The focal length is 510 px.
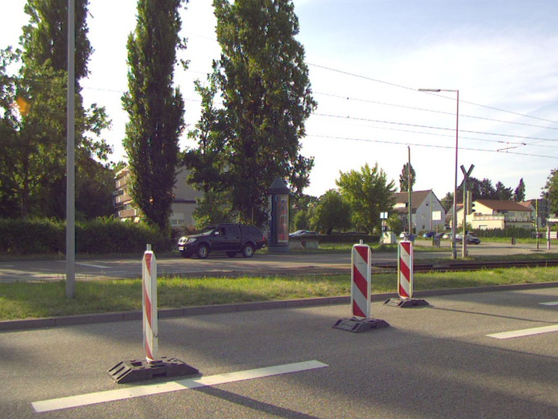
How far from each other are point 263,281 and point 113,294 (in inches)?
139

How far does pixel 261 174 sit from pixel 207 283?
32443mm

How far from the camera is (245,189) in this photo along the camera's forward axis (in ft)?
134

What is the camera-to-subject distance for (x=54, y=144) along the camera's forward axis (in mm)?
24349

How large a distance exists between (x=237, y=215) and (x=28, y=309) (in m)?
38.7

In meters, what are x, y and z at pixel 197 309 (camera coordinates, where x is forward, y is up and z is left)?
(8.18, -1.57, 1.35)

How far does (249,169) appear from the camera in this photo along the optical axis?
44.5 metres

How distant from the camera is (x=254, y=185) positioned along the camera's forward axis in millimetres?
42052

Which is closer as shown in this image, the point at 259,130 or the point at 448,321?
the point at 448,321

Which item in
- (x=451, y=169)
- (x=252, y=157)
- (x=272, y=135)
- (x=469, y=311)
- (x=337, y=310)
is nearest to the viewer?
(x=337, y=310)

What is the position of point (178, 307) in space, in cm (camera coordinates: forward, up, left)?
(798, -150, 162)

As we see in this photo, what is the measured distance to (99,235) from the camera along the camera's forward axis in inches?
1112

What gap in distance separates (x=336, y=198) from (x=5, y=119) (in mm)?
46241

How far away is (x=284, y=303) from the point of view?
9.02 m

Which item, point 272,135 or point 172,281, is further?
point 272,135

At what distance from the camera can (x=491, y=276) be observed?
13.2 m

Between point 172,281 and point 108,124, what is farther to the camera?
point 108,124

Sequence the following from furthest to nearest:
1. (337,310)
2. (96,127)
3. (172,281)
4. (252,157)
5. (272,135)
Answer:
1. (252,157)
2. (272,135)
3. (96,127)
4. (172,281)
5. (337,310)

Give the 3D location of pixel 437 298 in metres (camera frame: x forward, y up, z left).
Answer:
(10.15, -1.65, -3.03)

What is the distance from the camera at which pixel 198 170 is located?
42.4 m

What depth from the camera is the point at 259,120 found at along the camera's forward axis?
41346mm

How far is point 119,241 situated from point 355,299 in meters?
23.8

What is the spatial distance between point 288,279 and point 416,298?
271cm
